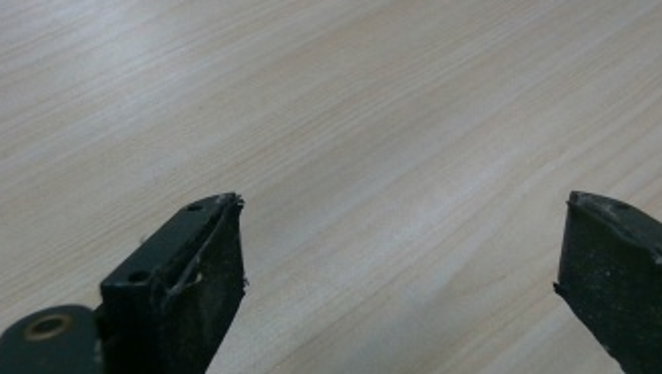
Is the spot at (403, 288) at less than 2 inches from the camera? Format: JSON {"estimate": false}
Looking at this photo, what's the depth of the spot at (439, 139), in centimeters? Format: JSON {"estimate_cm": 15.4}
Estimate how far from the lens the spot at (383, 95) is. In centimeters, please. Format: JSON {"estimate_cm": 17.0}
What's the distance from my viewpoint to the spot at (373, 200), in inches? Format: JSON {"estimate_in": 5.7}
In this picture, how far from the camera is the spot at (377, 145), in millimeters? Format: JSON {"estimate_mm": 156}
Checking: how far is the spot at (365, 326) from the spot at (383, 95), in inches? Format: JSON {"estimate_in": 3.5}
